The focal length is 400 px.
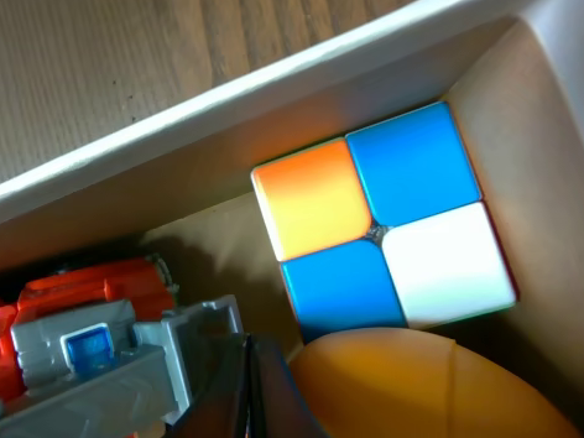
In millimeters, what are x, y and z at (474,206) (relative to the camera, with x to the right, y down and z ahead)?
(48, -3, 113)

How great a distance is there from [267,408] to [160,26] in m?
0.150

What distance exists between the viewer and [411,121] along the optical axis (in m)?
0.114

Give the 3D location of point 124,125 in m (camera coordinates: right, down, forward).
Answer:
(-0.068, -0.038, 0.157)

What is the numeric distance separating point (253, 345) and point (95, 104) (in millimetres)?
127

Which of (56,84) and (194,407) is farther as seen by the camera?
(56,84)

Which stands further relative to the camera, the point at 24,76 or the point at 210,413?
the point at 24,76

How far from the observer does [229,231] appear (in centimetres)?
15.2

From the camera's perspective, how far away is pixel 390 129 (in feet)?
0.375

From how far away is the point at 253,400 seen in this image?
0.069 meters

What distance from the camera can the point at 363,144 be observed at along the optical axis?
0.115 metres

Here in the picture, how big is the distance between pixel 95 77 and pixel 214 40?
0.052 metres

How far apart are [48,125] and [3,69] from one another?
3.4cm

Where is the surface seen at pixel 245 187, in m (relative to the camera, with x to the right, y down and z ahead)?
(-0.016, -0.011, 0.140)

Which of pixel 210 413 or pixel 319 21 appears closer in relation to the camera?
pixel 210 413

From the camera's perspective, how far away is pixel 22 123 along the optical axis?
15.9 centimetres

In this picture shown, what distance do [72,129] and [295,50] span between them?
0.316ft

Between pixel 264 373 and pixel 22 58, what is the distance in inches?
6.71

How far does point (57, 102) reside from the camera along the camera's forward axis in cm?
15.9

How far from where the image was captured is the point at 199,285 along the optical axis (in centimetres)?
15.3

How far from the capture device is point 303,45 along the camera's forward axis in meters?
0.151
